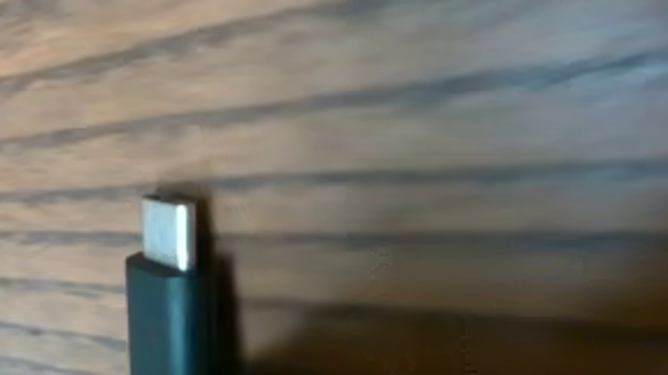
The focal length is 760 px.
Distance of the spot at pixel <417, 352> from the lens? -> About 8cm.
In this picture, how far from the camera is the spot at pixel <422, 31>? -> That's 7cm.
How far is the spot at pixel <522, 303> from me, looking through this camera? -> 7cm.
